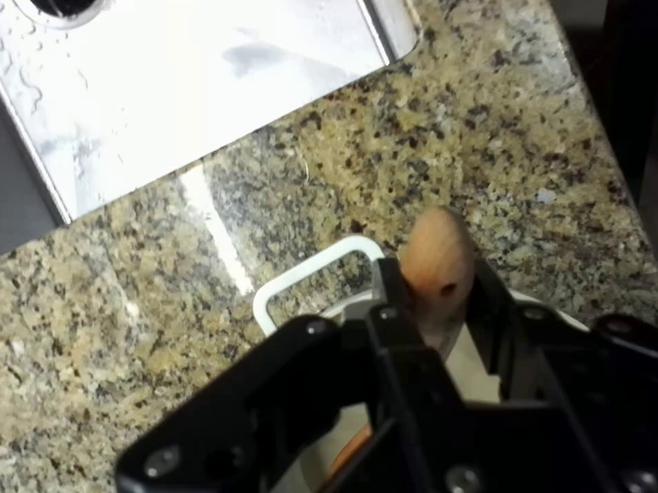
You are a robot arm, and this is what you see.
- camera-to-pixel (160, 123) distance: 53.8 centimetres
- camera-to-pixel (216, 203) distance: 37.8 centimetres
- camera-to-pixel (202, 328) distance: 39.1 centimetres
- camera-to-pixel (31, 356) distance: 40.6 centimetres
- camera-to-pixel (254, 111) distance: 52.9 centimetres
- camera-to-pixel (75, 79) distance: 53.9 centimetres
